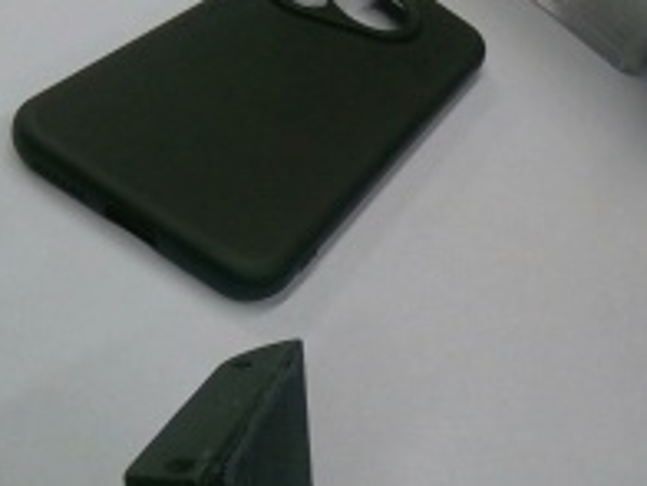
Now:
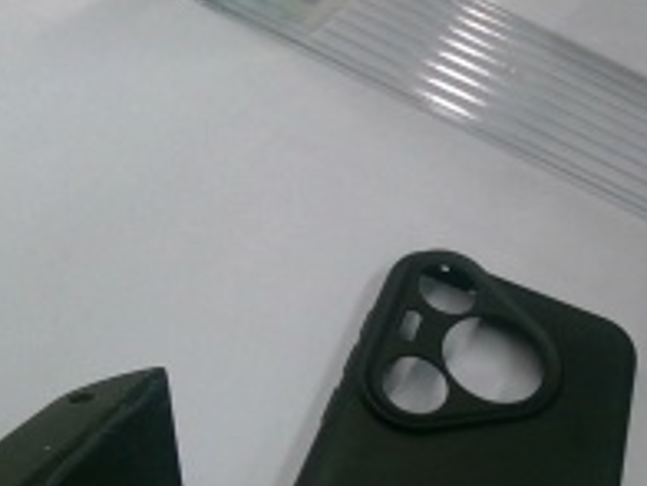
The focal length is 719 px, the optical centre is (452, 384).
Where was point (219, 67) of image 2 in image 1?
out of view
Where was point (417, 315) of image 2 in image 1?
out of view
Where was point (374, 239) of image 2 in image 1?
out of view
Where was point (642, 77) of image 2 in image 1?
out of view
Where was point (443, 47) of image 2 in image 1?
out of view
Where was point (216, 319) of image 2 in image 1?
out of view
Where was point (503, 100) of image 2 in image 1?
out of view
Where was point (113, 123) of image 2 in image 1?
out of view
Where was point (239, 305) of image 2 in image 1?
out of view
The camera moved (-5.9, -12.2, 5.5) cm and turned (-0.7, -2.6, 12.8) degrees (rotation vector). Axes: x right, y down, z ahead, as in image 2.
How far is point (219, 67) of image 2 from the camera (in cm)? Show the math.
Same point in image 1: out of view, so can't triangulate
Depth ≈ 25.2 cm
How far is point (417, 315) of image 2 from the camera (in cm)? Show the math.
Same point in image 1: out of view, so can't triangulate
Depth ≈ 19.9 cm
